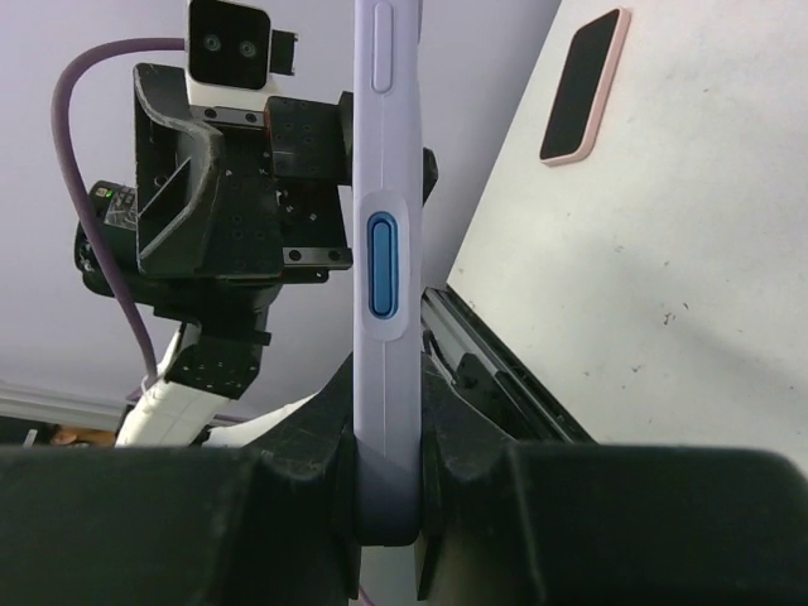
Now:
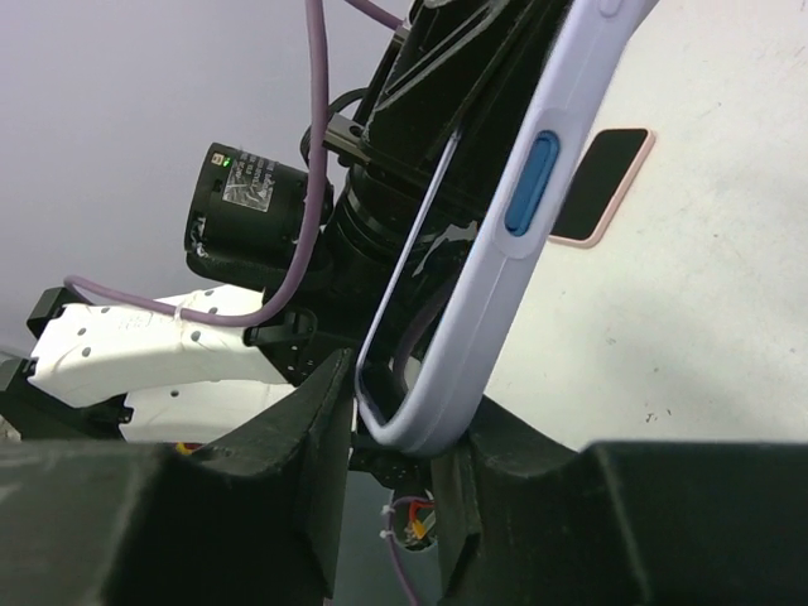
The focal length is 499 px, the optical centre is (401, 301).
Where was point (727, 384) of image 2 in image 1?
[743, 253]
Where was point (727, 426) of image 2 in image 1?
[750, 301]
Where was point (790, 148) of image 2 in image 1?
out of view
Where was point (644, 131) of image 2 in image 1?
[616, 12]
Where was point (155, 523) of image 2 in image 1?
on the gripper
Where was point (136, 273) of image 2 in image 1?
hidden
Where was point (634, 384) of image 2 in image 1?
[647, 286]
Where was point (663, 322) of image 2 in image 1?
[666, 208]
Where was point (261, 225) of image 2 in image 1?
moved
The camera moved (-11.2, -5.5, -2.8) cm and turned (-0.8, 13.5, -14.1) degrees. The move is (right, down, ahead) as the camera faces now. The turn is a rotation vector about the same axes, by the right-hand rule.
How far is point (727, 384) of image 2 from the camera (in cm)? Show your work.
Same point in image 1: (743, 253)
Lens distortion: small
Corrected for the turn = (743, 253) rotated by (0.8, -13.5, 14.1) degrees = (595, 314)
Parallax in x = 595 - 727 = -132 px
Pixels from centre = 595 - 401 = 194 px
Depth = (focal length × move right - pixels from centre × move ahead) / parallax = (499 × (-11.2) - 194 × (-2.8)) / (-132) = (-5588.8 - (-543.2)) / (-132) = -5045.6 / (-132) = 38.2 cm
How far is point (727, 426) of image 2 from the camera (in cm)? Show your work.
Same point in image 1: (750, 301)
Lens distortion: small
Corrected for the turn = (750, 301) rotated by (0.8, -13.5, 14.1) degrees = (590, 356)
Parallax in x = 590 - 727 = -137 px
Pixels from centre = 590 - 401 = 189 px
Depth = (focal length × move right - pixels from centre × move ahead) / parallax = (499 × (-11.2) - 189 × (-2.8)) / (-137) = (-5588.8 - (-529.2)) / (-137) = -5059.6 / (-137) = 36.9 cm
